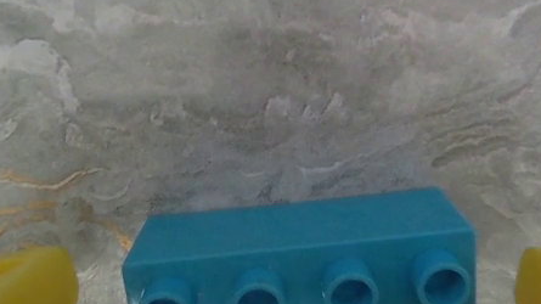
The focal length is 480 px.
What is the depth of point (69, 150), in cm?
9.8
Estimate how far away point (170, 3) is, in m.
0.09
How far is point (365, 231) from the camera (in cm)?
8.7
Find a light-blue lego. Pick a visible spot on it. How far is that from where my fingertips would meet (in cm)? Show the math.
Where the fingertips would meet: pixel (294, 273), depth ≈ 9.3 cm
Light-blue lego: pixel (337, 291), depth ≈ 8.5 cm
Ahead = object depth - fingertip depth = 8.5 - 9.3 = -0.8 cm
Right of the fingertips ≈ 0.7 cm
Down from the fingertips ≈ 0.0 cm
Total distance = sqrt(ahead^2 + right^2 + down^2) = sqrt((-0.8)^2 + 0.7^2 + 0.0^2) = 1.1 cm
